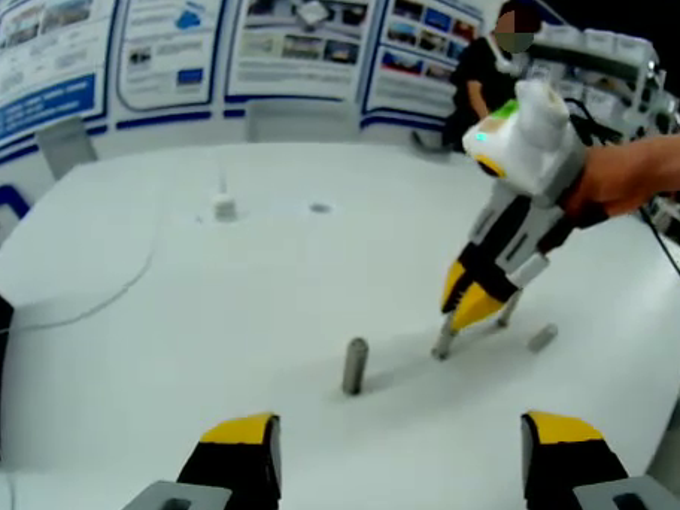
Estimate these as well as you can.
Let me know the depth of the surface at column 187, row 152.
85 cm

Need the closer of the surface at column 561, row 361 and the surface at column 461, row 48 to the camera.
The surface at column 561, row 361

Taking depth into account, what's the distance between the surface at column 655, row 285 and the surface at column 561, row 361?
53 cm

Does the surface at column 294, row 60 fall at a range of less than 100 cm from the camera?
No

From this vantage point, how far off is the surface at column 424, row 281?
40 cm

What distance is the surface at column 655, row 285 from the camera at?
47 cm

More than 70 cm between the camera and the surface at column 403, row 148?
Yes

